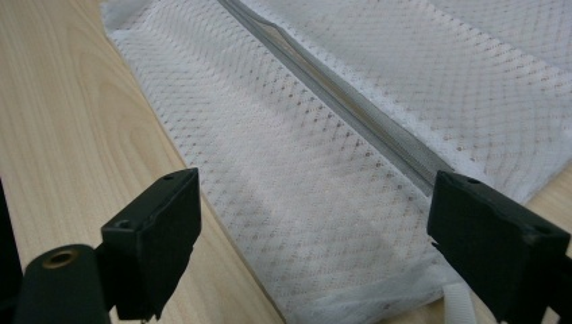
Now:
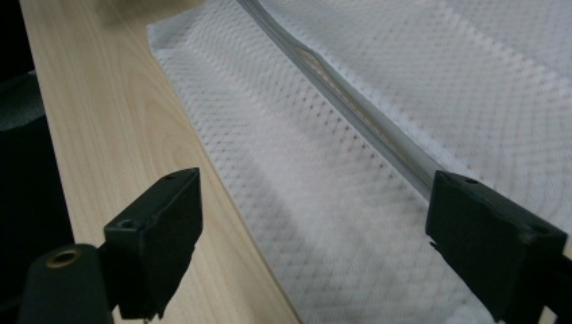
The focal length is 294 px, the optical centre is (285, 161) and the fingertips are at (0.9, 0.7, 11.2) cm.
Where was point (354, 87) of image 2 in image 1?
[322, 61]
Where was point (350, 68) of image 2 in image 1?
[313, 41]
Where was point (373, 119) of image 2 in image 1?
[345, 95]
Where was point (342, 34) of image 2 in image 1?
[305, 11]
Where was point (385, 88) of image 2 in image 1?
[353, 62]
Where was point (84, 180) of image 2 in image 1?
[26, 165]
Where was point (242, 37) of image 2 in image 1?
[202, 14]
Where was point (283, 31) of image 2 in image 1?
[245, 8]
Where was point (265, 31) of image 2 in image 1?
[226, 8]
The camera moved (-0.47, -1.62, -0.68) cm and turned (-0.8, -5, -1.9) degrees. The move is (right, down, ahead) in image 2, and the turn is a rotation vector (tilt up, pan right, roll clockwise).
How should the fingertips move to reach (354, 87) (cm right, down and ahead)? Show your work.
Match in image 1: (322, 61)
Lens distortion: small
With the camera's turn undone = (322, 61) rotated by (0.8, 5, 1.9) degrees = (352, 57)
Disparity in y = 57 - 87 = -30 px
Pixels from centre = 57 - 161 = -104 px
Depth = (focal length · move down - pixels from centre · move ahead) / disparity = (294 · (-1.62) - (-104) · (-0.68)) / (-30) = (-476.28 - 70.72) / (-30) = -547 / (-30) = 18.2 cm
Right of the camera = (x - centre x) · depth / focal length = (354 - 285) · 18.2 / 294 = 4.3 cm
Down from the camera = (y - centre y) · depth / focal length = (87 - 161) · 18.2 / 294 = -4.6 cm
From the fingertips = (right, down, depth) - fingertips = (4.3, -4.6, 18.2) - (0.9, 0.7, 11.2) = (3.4, -5.3, 7.0) cm
Would closing now pinch that exact spot? no
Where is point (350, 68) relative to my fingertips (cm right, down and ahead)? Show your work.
Match in image 1: (313, 41)
Lens distortion: small
With the camera's turn undone = (313, 41) rotated by (0.8, 5, 1.9) degrees = (344, 36)
Disparity in y = 36 - 68 = -32 px
Pixels from centre = 36 - 161 = -125 px
Depth = (focal length · move down - pixels from centre · move ahead) / disparity = (294 · (-1.62) - (-125) · (-0.68)) / (-32) = (-476.28 - 85) / (-32) = -561.28 / (-32) = 17.5 cm
Right of the camera = (x - centre x) · depth / focal length = (350 - 285) · 17.5 / 294 = 3.9 cm
Down from the camera = (y - centre y) · depth / focal length = (68 - 161) · 17.5 / 294 = -5.5 cm
From the fingertips = (right, down, depth) - fingertips = (3.9, -5.5, 17.5) - (0.9, 0.7, 11.2) = (3.0, -6.2, 6.3) cm
Would closing now pinch that exact spot? no
